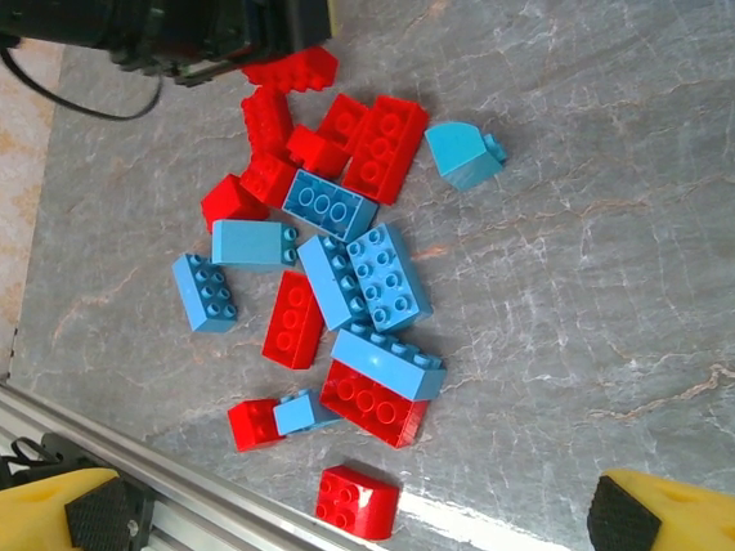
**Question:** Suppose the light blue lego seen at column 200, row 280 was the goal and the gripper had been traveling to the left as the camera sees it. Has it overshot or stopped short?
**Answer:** stopped short

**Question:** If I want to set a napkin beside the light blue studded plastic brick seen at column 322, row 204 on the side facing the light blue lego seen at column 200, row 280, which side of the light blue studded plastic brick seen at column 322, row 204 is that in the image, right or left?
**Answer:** left

